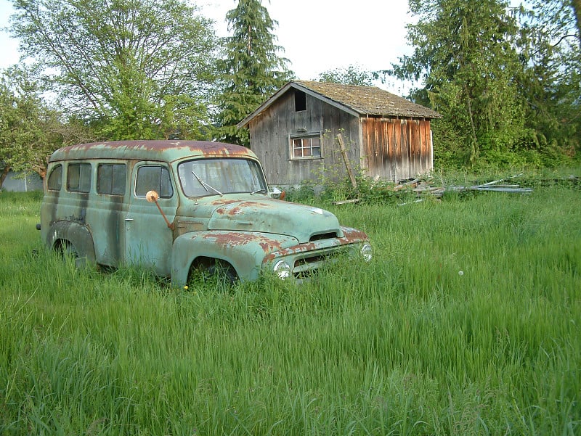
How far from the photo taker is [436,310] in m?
4.44

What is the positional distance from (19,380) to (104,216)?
3971 millimetres

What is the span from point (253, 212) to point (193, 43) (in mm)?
34462

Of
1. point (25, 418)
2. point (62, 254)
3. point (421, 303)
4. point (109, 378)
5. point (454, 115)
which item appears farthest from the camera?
point (454, 115)

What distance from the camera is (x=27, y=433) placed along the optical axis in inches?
106

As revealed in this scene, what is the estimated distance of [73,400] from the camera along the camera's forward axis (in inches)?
118

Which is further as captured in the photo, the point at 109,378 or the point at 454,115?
the point at 454,115

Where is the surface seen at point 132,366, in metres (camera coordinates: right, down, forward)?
(-1.08, 1.02, 3.45)

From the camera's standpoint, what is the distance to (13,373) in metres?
3.36

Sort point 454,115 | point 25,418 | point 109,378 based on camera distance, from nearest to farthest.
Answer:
1. point 25,418
2. point 109,378
3. point 454,115

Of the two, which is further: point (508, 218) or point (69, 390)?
point (508, 218)

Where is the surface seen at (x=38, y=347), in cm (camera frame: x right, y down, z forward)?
(-180, 93, 358)

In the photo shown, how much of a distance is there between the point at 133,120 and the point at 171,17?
47.4ft

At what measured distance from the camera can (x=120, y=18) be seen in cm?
3547

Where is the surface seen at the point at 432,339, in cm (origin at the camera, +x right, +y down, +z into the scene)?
(107, 92, 378)

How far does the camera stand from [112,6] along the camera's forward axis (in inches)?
1373

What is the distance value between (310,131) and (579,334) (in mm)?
17881

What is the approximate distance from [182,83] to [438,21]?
735 inches

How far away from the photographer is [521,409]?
285 centimetres

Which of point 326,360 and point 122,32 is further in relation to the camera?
point 122,32

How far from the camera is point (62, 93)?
114 feet

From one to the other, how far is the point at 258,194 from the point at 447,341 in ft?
12.2

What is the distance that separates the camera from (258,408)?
2.80 meters
